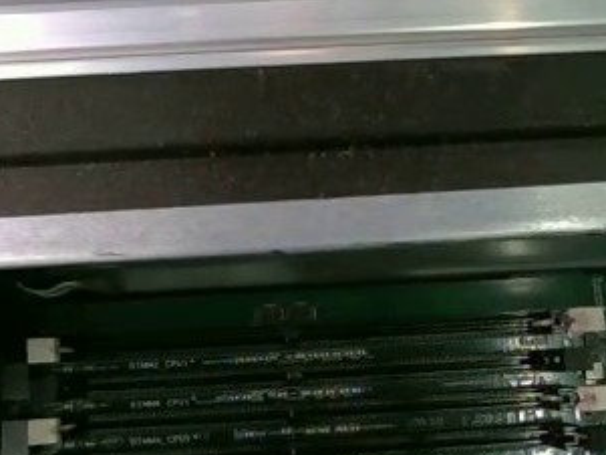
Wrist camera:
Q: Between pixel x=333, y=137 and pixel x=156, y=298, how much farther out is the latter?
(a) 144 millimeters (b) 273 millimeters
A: (a)
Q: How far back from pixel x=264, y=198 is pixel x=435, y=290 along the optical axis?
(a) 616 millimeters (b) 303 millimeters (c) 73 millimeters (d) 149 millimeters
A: (d)
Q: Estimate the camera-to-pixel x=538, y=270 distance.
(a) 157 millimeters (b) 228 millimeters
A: (b)
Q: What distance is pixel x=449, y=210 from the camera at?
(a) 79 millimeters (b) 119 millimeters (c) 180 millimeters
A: (a)
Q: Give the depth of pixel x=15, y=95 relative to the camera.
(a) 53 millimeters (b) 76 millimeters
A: (b)
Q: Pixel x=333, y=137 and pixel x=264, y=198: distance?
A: 9 millimeters
